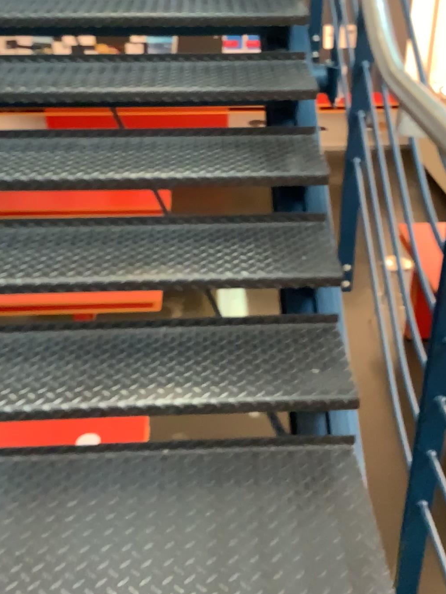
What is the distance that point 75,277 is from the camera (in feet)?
6.17

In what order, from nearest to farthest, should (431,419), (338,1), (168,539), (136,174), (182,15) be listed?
(431,419), (338,1), (168,539), (136,174), (182,15)

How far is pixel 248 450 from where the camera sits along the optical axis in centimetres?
183

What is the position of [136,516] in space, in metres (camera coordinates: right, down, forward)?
(-0.20, 0.49, 1.65)

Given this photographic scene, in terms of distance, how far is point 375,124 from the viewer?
5.34 feet

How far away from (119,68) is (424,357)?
1546 mm

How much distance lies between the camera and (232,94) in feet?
7.32

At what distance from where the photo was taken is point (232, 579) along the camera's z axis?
151 cm

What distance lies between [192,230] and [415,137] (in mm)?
858

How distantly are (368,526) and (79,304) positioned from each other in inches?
35.1

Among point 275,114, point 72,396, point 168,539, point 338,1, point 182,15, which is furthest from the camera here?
point 182,15

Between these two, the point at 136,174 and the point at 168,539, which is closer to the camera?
the point at 168,539

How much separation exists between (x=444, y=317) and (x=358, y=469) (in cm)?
65

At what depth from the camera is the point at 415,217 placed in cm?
139

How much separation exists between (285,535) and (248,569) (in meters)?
0.12

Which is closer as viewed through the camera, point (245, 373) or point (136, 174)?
point (245, 373)

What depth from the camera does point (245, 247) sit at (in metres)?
2.02

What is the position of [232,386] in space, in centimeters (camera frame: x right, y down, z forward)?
(2, 22, 179)

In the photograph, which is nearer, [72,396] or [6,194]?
[72,396]

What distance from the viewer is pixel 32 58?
92.1 inches

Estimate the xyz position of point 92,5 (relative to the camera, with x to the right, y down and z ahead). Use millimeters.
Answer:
(-466, -1043, 2513)

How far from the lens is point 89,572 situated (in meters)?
1.52

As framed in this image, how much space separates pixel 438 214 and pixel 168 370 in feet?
2.83
